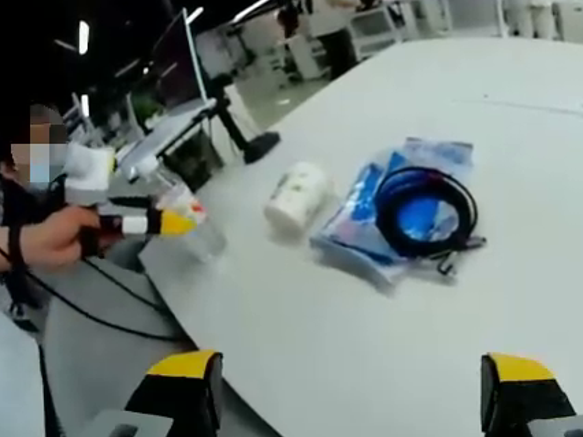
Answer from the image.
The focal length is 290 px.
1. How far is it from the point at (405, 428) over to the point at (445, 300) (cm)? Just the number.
11.4
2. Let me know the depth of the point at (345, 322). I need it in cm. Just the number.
24.9
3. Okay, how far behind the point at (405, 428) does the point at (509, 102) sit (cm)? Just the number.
21.6
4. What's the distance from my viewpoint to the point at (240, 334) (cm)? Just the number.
29.5
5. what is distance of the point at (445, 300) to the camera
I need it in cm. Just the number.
21.5
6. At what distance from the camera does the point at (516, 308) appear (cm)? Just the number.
17.3
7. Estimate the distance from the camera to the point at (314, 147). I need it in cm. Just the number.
53.9
